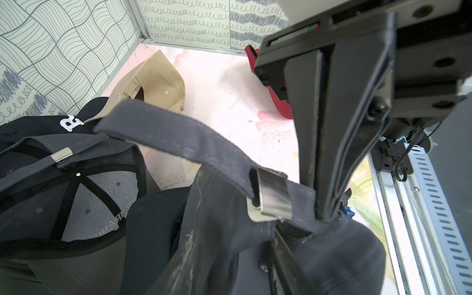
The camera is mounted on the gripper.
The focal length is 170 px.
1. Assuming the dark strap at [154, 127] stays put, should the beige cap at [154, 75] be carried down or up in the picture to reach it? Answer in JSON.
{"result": "down"}
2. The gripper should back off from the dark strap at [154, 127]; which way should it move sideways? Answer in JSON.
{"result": "right"}
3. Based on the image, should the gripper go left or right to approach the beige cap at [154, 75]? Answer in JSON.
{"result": "left"}
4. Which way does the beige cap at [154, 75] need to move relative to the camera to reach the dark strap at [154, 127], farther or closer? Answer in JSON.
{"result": "closer"}
